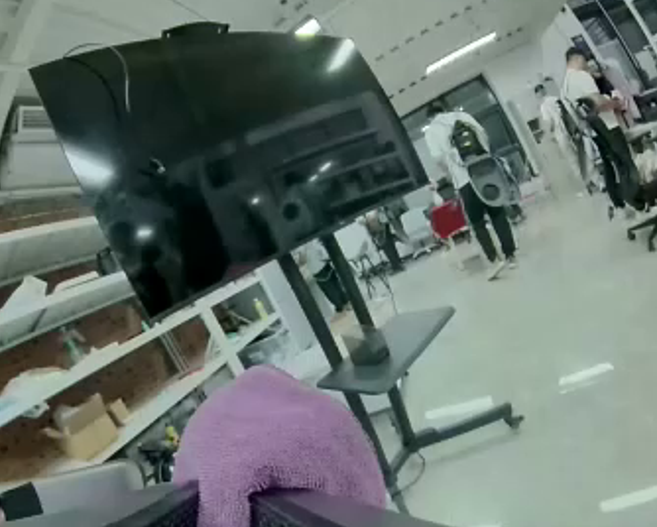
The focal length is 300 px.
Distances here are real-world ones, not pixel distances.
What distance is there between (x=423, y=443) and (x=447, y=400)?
472 millimetres

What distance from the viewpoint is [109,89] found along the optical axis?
23.20 inches

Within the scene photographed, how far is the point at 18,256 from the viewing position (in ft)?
3.998

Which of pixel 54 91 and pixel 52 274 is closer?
pixel 54 91

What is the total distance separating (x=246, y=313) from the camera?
3196 mm

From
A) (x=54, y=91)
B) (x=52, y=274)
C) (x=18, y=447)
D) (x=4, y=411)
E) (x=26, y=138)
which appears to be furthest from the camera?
(x=52, y=274)

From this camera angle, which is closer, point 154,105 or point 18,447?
point 154,105

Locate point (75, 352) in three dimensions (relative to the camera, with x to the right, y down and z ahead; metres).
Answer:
(-1.565, 0.506, 1.364)

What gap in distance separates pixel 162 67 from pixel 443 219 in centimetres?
364.8

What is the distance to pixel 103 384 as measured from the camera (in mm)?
1628

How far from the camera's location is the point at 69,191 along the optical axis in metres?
2.026

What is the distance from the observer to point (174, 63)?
72.6 centimetres

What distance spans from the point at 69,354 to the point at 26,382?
0.601 meters

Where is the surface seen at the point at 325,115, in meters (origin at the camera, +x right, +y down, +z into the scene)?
(0.009, -0.509, 1.040)

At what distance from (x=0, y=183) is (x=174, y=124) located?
216.3cm

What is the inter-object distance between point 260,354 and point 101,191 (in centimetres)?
240.3

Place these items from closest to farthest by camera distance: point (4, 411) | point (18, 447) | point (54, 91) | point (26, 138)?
point (54, 91) → point (4, 411) → point (18, 447) → point (26, 138)

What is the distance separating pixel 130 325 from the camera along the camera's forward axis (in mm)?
2092

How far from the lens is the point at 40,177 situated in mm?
1698

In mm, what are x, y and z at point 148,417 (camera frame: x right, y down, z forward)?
(-974, 848, 1294)

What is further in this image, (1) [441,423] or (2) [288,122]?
(1) [441,423]

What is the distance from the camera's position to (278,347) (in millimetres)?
2666

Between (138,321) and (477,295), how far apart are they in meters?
3.099
